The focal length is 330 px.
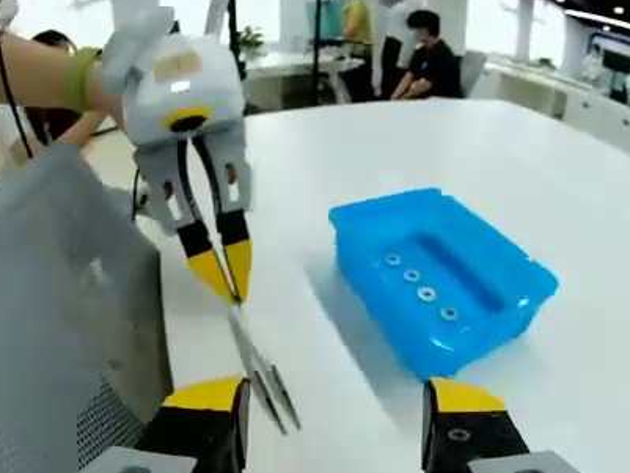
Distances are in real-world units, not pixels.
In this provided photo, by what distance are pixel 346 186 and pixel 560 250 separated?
288 mm

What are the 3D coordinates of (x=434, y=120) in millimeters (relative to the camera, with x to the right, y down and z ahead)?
(288, -280, 735)

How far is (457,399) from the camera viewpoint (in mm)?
82

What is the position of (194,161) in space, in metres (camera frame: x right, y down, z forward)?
(-0.209, -0.127, 0.537)

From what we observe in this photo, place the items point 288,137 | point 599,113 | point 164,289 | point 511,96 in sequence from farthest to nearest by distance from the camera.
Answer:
point 511,96, point 599,113, point 288,137, point 164,289

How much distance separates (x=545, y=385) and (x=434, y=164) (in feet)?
1.300

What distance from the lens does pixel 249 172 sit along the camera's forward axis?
0.234 metres

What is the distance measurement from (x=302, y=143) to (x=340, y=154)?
3.56 inches

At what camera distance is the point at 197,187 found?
0.454 metres

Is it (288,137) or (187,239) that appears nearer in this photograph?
(187,239)

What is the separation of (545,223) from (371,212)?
0.250 m

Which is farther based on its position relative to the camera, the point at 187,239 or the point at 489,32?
the point at 489,32

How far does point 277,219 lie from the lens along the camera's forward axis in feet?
1.238

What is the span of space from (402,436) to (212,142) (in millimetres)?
231

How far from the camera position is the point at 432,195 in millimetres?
316

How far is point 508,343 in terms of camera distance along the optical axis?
220 mm

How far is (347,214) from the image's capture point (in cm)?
29.4

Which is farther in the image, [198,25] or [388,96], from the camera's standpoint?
[198,25]

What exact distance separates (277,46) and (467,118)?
355.5 centimetres

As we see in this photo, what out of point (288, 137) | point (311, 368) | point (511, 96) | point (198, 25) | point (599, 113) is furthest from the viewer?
point (198, 25)

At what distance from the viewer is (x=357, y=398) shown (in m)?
0.198

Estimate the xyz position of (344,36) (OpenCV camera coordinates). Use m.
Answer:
(0.156, -1.121, 1.631)

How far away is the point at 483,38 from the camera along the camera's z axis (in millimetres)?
3803
